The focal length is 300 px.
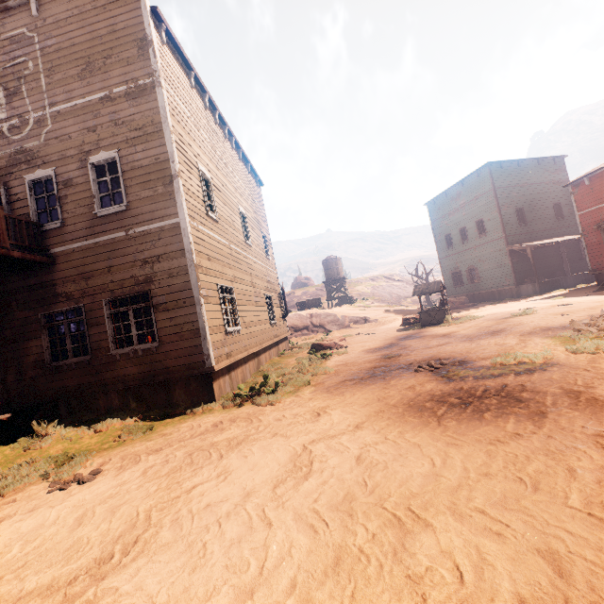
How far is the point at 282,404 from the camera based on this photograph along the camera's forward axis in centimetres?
680

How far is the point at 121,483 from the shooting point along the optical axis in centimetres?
434

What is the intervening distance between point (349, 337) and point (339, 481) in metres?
15.9

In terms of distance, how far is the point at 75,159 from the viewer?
8.52 m

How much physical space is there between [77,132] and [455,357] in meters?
12.2

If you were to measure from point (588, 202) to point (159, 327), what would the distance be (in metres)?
26.0

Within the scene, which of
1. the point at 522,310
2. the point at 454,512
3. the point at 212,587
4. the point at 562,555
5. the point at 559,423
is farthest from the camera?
the point at 522,310

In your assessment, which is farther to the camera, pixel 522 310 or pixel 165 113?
pixel 522 310

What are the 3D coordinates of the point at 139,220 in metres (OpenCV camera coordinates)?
(-4.43, -2.22, 8.23)

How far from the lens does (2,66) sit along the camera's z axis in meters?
8.91

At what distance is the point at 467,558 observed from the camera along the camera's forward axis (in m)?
2.06

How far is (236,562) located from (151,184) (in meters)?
8.62

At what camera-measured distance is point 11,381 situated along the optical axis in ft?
28.1

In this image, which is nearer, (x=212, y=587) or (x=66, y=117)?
(x=212, y=587)

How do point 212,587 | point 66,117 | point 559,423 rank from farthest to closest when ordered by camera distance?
point 66,117 > point 559,423 > point 212,587

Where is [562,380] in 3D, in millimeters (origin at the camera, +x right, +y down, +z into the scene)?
(4217, 1278, 4898)

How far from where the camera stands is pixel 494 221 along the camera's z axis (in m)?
24.8

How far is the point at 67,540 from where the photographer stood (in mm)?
3174

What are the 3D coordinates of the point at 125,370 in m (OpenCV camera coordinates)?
(-4.79, 1.85, 8.17)

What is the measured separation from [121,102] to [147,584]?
10.5 metres

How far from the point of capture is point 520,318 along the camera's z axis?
466 inches

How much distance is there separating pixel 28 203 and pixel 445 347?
13071 millimetres

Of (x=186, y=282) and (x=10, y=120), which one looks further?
(x=10, y=120)
